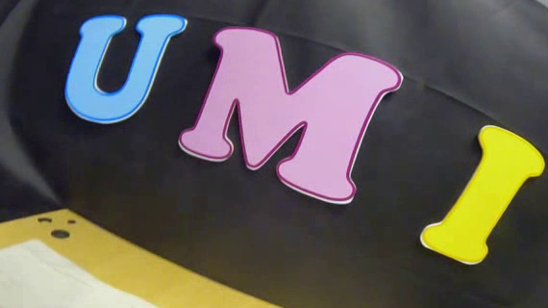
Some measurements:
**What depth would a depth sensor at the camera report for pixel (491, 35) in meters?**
0.327

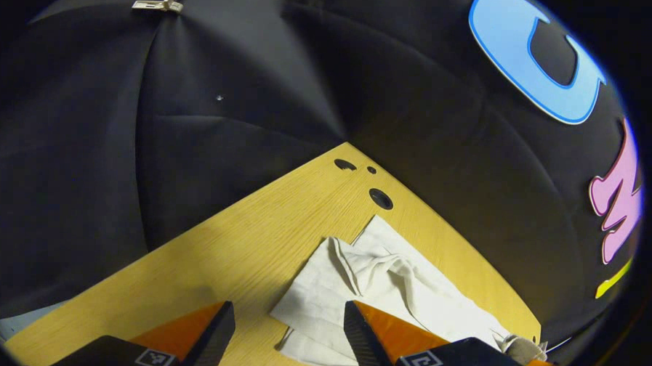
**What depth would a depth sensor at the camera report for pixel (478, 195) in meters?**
0.411

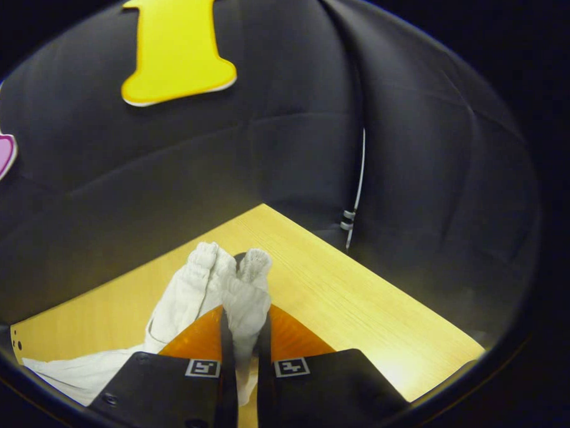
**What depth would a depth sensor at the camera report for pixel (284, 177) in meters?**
0.441

